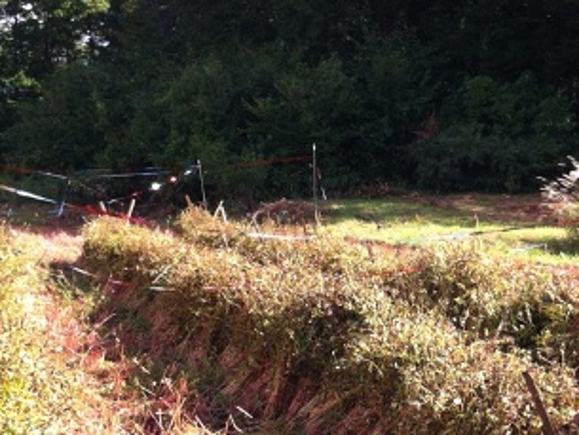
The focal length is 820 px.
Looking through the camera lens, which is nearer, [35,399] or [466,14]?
[35,399]

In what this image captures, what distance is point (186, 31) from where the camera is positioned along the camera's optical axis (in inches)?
1054

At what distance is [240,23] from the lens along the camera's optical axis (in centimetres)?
2535

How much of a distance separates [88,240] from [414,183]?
395 inches

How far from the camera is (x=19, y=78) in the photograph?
3205 cm

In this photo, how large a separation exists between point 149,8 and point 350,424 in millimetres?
27190

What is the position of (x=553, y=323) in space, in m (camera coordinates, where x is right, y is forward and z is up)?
(1.43, 4.30, -0.57)

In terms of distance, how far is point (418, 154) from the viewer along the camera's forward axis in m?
17.5

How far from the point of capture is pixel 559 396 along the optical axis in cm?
314

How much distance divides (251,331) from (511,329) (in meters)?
1.58

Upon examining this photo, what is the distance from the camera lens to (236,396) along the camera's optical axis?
4.98 metres

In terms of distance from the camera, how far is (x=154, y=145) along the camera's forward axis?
20970 millimetres

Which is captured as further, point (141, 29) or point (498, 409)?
point (141, 29)

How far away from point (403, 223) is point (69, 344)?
708cm

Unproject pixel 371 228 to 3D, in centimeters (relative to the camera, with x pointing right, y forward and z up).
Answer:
(114, 1135, -16)

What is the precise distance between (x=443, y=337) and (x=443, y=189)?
13636mm

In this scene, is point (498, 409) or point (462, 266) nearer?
point (498, 409)

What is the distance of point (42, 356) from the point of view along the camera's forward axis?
4322 millimetres

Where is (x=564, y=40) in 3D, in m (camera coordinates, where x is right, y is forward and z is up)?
(6.33, 18.49, 4.06)

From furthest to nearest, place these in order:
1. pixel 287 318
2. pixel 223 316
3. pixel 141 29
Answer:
pixel 141 29 → pixel 223 316 → pixel 287 318

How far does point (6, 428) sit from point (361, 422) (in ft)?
5.55

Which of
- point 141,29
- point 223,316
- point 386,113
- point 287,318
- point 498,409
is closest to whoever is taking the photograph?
point 498,409

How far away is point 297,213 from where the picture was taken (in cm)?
1296
